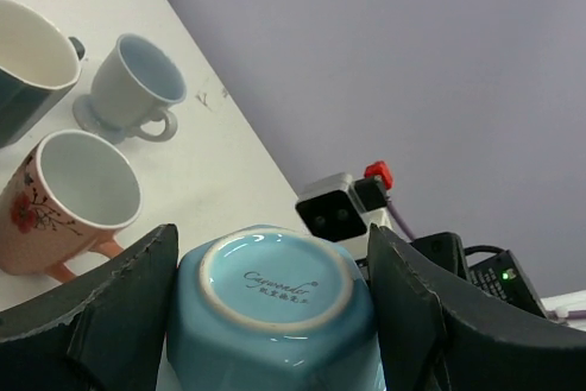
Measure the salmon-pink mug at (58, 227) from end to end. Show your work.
True size ≈ 11.3 cm
Endpoints: (30, 274), (109, 144)
Size in the image = √((109 − 30)² + (274 − 144)²) = 152 px
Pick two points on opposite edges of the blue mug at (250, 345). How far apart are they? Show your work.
True size ≈ 5.5 cm
Endpoints: (167, 345), (377, 345)
Size in the image = 377 − 167 = 210 px
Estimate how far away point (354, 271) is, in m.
0.134
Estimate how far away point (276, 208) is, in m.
0.717
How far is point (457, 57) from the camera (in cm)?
72.1
